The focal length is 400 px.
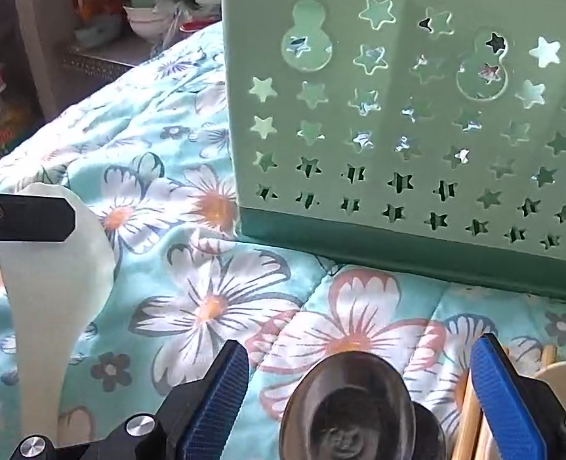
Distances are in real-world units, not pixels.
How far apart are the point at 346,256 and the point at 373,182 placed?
0.04 m

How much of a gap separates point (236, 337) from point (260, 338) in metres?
0.01

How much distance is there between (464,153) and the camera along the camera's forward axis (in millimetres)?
140

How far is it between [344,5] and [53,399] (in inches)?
7.15

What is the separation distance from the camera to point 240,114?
0.15m

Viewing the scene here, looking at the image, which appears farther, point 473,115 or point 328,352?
point 328,352

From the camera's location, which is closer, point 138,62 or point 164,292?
point 164,292

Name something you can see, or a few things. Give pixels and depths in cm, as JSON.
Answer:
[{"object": "green perforated utensil holder", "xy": [427, 140], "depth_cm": 14.1}, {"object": "pale plastic spoon", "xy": [53, 284], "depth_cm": 15.2}]

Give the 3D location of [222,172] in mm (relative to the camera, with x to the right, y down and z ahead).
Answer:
(-36, -34, 234)

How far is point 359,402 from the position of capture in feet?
0.41

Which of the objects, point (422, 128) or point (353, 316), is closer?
point (422, 128)

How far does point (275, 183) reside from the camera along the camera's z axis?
0.17 metres

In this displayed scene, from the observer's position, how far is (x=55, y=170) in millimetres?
233

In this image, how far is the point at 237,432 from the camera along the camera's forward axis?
0.446 feet

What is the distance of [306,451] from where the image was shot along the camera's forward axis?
0.402 ft

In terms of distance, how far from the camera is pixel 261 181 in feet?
0.58

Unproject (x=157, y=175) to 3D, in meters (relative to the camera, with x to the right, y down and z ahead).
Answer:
(-0.074, -0.032, 0.227)

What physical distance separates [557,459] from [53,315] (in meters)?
0.18
